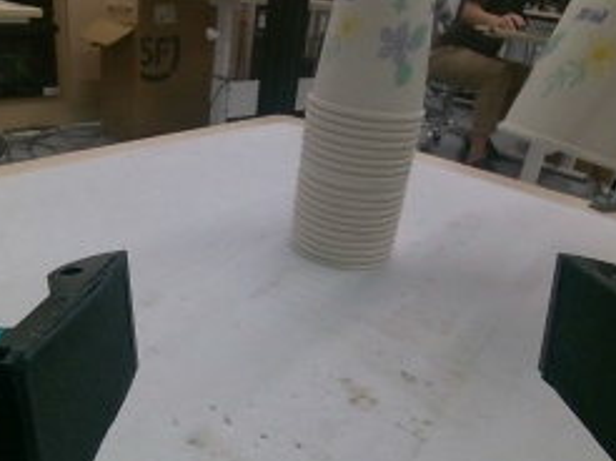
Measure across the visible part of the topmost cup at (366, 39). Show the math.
Physical size ≈ 5.8 cm
Opposite edges: (327, 35), (429, 47)
Apparent size = √((429 − 327)² + (47 − 35)²) = 103 px
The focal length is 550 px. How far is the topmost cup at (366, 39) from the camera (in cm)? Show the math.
Distance from the camera = focal length × physical size / apparent size = 550 × 5.8 / 103 = 31.0 cm
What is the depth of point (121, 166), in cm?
47.4
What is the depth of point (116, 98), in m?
2.656
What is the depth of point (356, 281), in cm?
34.3
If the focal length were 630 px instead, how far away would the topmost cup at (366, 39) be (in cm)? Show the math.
Distance from the camera = focal length × physical size / apparent size = 630 × 5.8 / 103 = 35.5 cm
